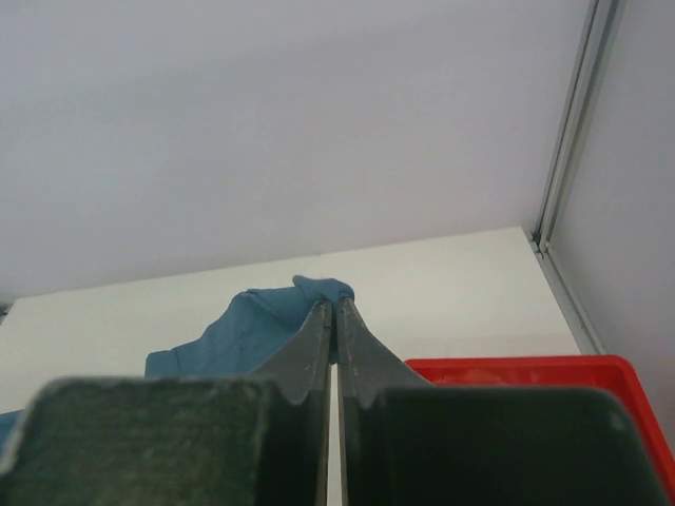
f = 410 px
Find the distance between the spot at (610, 247) and the camera. Answer in millimeters. A rough figure will do. Answer: 595
Which one is farther, camera-wise: the spot at (324, 148) or the spot at (108, 272)? Answer: spot at (108, 272)
distance from camera to the spot at (486, 214)? Answer in millimeters. A rough figure will do. Answer: 777
Which of the two, the spot at (156, 264) or the spot at (401, 295), is further from the camera? Answer: spot at (156, 264)
What's the length of the vector from the spot at (108, 272) to the spot at (486, 214)? Answer in millimeters. A rough figure will do. Answer: 781
What's the camera's distance to the spot at (420, 289)? Answer in millimeters. A rough figure will do. Answer: 733
